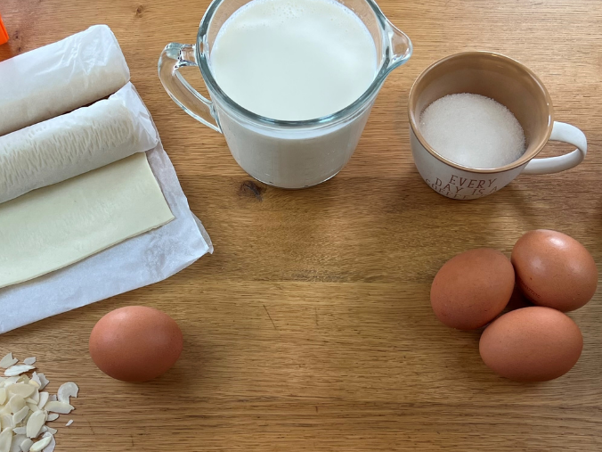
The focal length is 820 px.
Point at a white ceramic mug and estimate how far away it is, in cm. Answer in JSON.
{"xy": [506, 94], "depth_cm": 47.0}
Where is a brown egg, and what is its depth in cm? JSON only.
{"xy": [531, 344], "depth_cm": 41.8}
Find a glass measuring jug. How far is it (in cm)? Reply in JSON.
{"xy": [276, 135], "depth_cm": 40.7}
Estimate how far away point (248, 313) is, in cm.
47.2
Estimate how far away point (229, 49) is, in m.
0.418
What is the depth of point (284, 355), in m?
0.464
